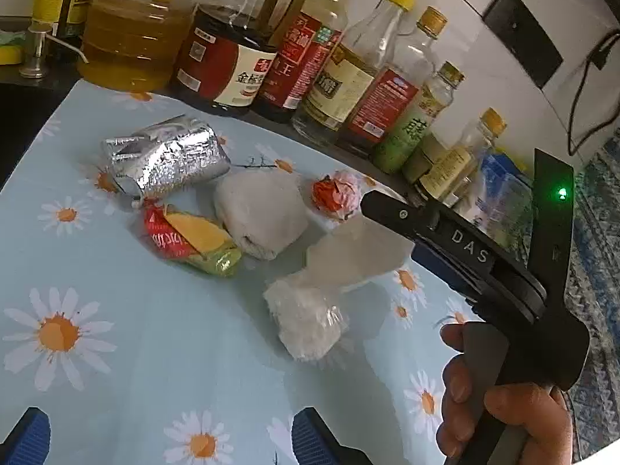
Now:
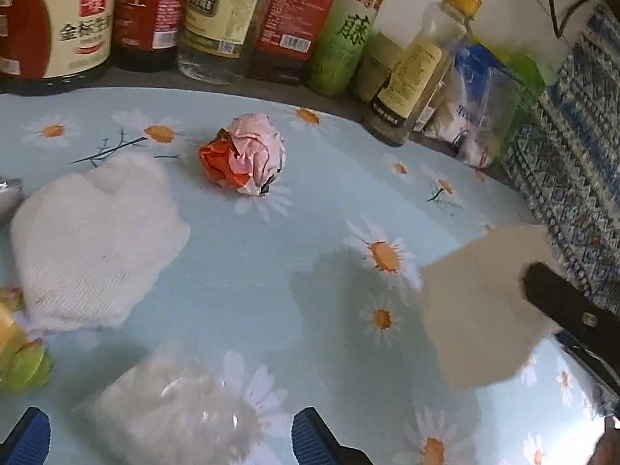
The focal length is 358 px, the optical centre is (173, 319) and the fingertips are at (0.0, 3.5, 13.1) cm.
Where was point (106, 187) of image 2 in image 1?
[278, 182]
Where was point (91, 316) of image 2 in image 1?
[264, 247]
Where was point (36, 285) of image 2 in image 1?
[241, 219]
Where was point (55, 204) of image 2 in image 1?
[252, 181]
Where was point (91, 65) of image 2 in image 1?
[243, 104]
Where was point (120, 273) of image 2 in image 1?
[283, 231]
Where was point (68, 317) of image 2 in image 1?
[253, 243]
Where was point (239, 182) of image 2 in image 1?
[335, 208]
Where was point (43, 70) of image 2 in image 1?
[216, 96]
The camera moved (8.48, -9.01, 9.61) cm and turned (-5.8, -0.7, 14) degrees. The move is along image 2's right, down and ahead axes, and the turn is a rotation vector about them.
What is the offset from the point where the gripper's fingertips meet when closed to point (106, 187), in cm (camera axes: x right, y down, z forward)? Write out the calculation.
Same point in image 1: (278, 182)
Lens distortion: too large to triangulate
Estimated depth ≈ 14.9 cm
Right of the camera ≈ -3.0 cm
Down from the camera ≈ -5.8 cm
Offset = (right, down, depth) - fingertips = (-3.0, -5.8, 14.9) - (0.0, 3.5, 13.1) = (-3.0, -9.3, 1.8) cm
Between the fingers? no
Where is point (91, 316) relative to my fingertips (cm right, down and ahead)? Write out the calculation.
Same point in image 1: (264, 247)
Lens distortion: small
Corrected for the turn = (264, 247) rotated by (5.8, 0.7, -14) degrees = (246, 187)
Shift in x = 246 - 91 = 155 px
Pixels from centre = 246 - 173 = 73 px
Depth = (focal length × move right - pixels from centre × move ahead) / shift = (358 × 8.48 - 73 × 9.61) / 155 = (3035.84 - 701.53) / 155 = 2334.31 / 155 = 15.1 cm
Right of the camera = (x - centre x) × depth / focal length = (91 - 173) × 15.1 / 358 = -3.5 cm
Down from the camera = (y - centre y) × depth / focal length = (316 - 319) × 15.1 / 358 = -0.1 cm
Offset = (right, down, depth) - fingertips = (-3.5, -0.1, 15.1) - (0.0, 3.5, 13.1) = (-3.5, -3.6, 2.0) cm
Between the fingers? no
